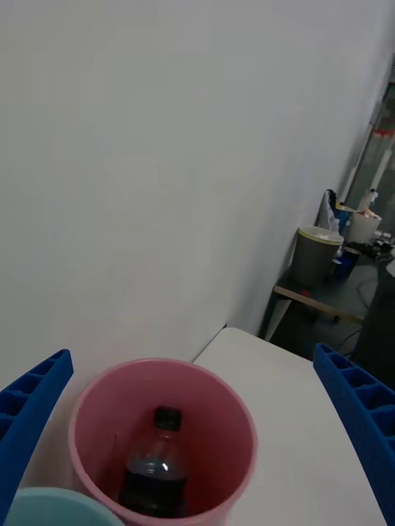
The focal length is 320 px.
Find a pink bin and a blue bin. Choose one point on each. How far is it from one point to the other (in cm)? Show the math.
Pink bin: at (220, 440), depth: about 34.5 cm
Blue bin: at (32, 506), depth: about 21.5 cm
Offset in the image plane: about 13.8 cm
Depth offset = 34.5 - 21.5 = 13.0 cm
Distance = sqrt(offset in the image plane^2 + depth offset^2) = sqrt(13.8^2 + 13.0^2) = 19.0 cm
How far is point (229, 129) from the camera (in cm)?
47.6
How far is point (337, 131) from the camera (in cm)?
156.9
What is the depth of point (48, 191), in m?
0.237
